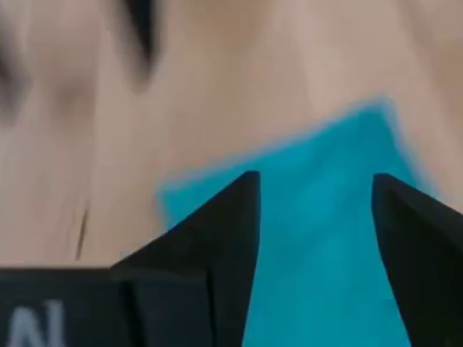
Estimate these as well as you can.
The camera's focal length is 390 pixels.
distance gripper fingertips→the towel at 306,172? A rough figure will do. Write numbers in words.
Thirteen centimetres
